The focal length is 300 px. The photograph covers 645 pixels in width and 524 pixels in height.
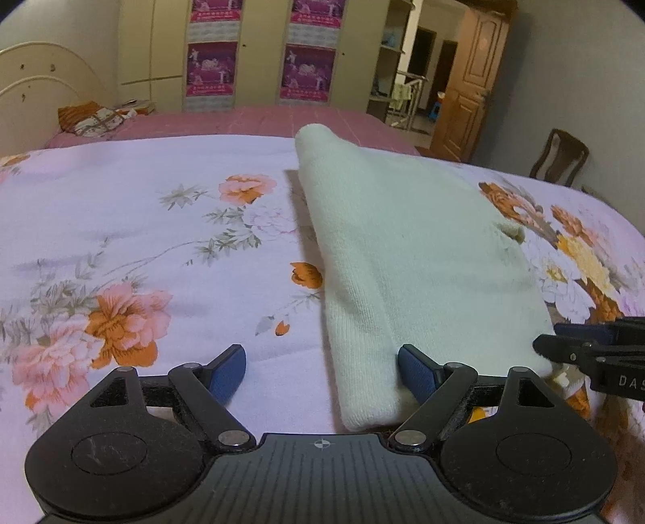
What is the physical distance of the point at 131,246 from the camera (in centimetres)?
20.2

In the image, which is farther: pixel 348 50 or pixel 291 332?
pixel 348 50

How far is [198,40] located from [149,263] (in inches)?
91.72

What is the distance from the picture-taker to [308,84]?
78.60 inches

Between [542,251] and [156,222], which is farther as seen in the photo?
[542,251]

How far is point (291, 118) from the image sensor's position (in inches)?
56.92

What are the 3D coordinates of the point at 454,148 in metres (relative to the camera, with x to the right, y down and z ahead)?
(1.399, -1.407, 2.750)

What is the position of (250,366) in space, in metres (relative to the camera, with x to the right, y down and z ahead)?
(-0.039, 0.047, 0.158)

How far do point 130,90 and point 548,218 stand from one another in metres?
2.636

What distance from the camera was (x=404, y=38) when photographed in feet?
6.799

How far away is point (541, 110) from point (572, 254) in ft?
8.151

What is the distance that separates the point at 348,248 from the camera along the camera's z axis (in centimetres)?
20.3

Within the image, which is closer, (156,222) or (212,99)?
(156,222)

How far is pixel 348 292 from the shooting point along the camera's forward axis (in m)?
0.184

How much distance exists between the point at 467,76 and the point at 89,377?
3461mm

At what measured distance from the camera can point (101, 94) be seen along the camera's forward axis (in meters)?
1.324

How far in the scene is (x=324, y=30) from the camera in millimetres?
1671
